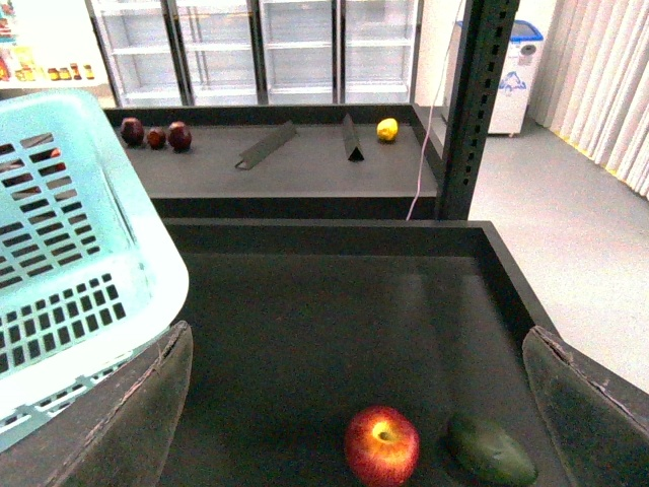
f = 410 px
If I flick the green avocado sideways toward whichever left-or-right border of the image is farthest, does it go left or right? left
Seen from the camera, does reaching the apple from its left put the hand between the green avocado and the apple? no
